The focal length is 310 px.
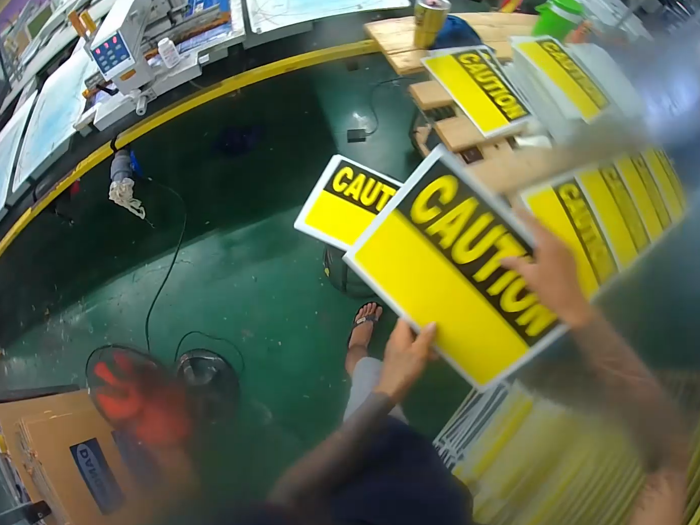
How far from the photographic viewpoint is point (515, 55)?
756mm

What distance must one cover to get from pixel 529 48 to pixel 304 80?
1388 millimetres

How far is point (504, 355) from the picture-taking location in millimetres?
450

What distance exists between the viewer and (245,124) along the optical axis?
168.1 cm

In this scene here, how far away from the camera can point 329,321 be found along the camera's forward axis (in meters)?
1.488

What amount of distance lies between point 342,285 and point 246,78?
3.267 feet

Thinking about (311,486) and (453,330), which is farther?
(453,330)

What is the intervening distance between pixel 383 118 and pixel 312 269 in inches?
37.28

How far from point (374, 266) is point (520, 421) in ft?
2.470

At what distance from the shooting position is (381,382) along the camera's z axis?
1.416 feet

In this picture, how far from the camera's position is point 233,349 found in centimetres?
146.4

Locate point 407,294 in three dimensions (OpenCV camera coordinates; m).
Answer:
(0.096, 0.053, 0.512)

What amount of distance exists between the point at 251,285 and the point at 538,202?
1.320 meters

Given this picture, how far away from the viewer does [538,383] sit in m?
0.863

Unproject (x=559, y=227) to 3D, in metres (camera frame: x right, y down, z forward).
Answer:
(0.553, -0.098, 0.686)

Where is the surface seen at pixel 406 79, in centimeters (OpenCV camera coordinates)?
(32.4, -115.1, 168.0)

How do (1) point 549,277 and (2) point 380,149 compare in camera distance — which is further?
(2) point 380,149

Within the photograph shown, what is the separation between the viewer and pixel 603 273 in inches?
26.56

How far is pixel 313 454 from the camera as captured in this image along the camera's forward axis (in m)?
0.377

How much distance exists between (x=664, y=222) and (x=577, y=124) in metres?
0.577

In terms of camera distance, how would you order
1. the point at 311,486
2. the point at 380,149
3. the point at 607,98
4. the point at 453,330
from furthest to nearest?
the point at 380,149 > the point at 607,98 > the point at 453,330 > the point at 311,486

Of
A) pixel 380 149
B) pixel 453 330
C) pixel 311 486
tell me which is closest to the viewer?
pixel 311 486
